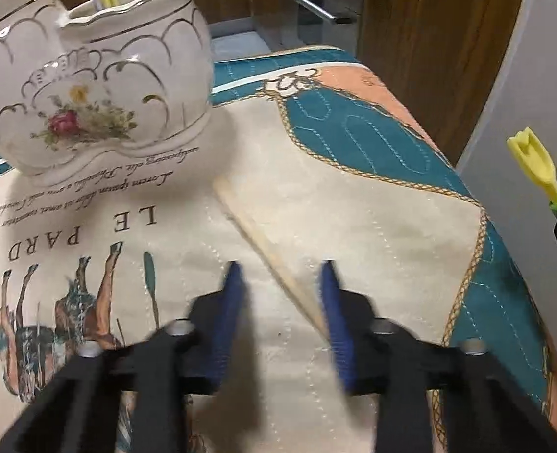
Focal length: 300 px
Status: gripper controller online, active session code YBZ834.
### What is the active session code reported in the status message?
The code is YBZ834.

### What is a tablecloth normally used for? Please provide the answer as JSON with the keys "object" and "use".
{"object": "tablecloth", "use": "covering and protecting or decorating a table"}

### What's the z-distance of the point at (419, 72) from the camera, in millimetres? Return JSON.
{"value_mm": 441}

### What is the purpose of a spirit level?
A spirit level is used to check whether a surface is exactly horizontal or vertical.

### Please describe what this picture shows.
A dark two-fingered gripper is positioned above a thin wooden stick lying on a patterned cream and teal tablecloth, with a decorated white container nearby.

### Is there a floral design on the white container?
Yes, the white container bears a floral design.

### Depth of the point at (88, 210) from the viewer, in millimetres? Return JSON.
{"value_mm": 152}

